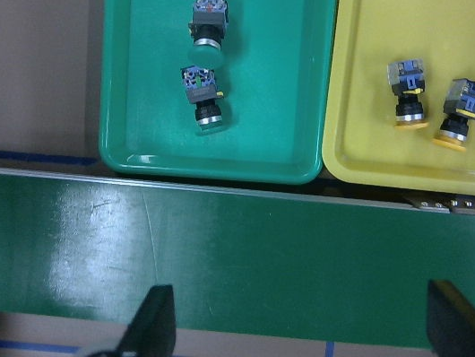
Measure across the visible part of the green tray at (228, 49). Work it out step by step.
Physical size ≈ 25.0 cm
Edge pixels: (104, 42), (330, 55)
Apparent size = sqrt((330 - 104)^2 + (55 - 42)^2) = 226 px
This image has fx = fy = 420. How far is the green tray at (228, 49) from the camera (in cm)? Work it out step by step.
Distance from the camera = focal length * physical size / apparent size = 420 * 25.0 / 226 = 46.5 cm
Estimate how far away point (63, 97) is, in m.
0.49
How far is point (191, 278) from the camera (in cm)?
43.7
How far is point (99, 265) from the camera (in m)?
0.44
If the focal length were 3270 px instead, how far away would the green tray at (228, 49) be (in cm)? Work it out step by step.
Distance from the camera = focal length * physical size / apparent size = 3270 * 25.0 / 226 = 361.7 cm
